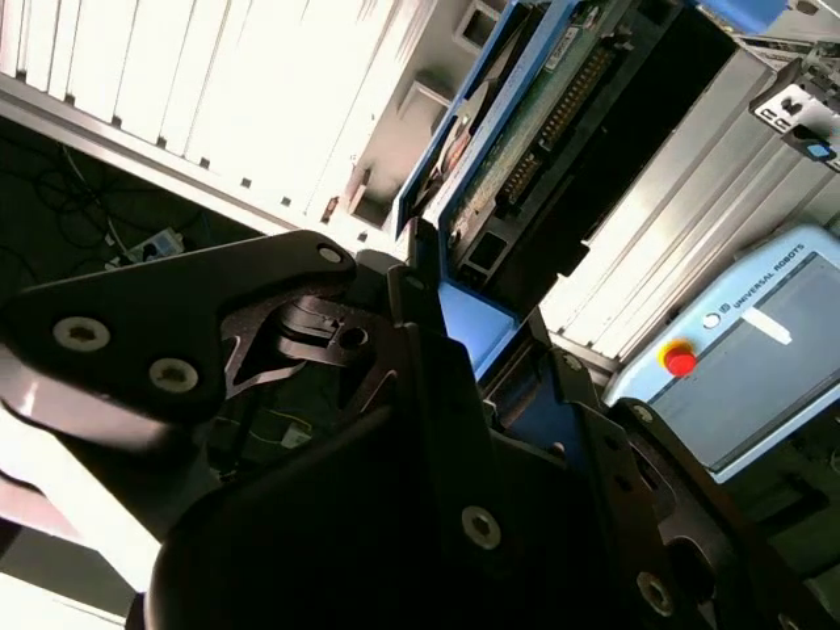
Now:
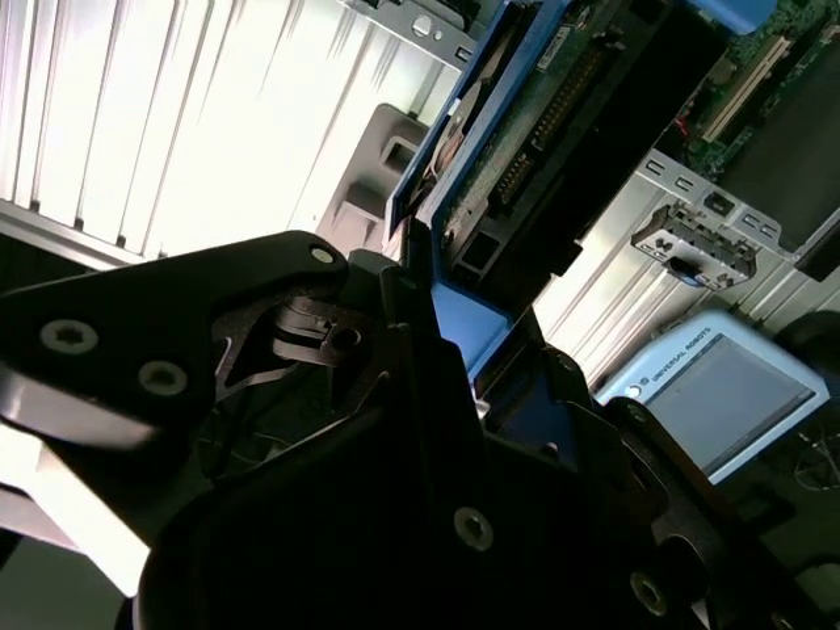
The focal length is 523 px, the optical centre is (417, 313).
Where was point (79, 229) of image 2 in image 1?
[116, 125]
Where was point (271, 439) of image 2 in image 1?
[288, 417]
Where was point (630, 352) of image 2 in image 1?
[709, 276]
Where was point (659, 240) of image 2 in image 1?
[786, 101]
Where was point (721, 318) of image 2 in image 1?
[816, 233]
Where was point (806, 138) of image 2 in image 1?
out of view
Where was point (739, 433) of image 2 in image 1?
[821, 375]
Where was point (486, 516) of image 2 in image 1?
on the gripper
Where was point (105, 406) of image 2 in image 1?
on the gripper
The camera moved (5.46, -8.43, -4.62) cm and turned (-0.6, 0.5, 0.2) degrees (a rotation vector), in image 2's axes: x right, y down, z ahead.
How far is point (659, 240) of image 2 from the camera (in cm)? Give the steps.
Same point in image 1: (786, 101)
Lens distortion: small
Without the rotation = (786, 101) rotated by (0.6, -0.5, -0.2) degrees = (780, 95)
Shift in y = 95 - 240 = -145 px
Pixels from centre = 95 - 313 = -218 px
Depth = (focal length × move down - pixels from centre × move ahead) / shift = (523 × (-8.43) - (-218) × (-4.62)) / (-145) = (-4408.89 - 1007.16) / (-145) = -5416.05 / (-145) = 37.4 cm
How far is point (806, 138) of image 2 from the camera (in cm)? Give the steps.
Same point in image 1: out of view, so can't triangulate
Depth ≈ 38.0 cm
